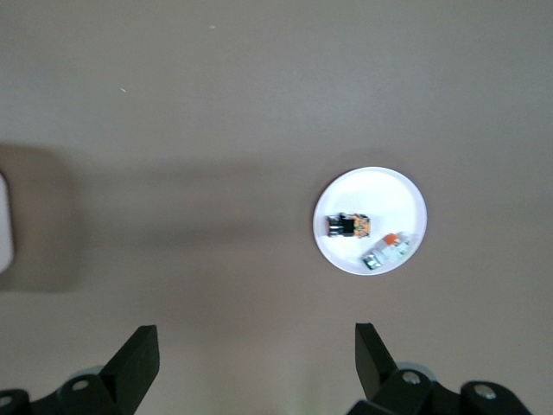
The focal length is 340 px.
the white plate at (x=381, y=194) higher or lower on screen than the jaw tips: Higher.
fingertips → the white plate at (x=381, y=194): 434 millimeters.
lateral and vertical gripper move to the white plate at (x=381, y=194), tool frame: 183 millimeters to the right / 39 millimeters up.
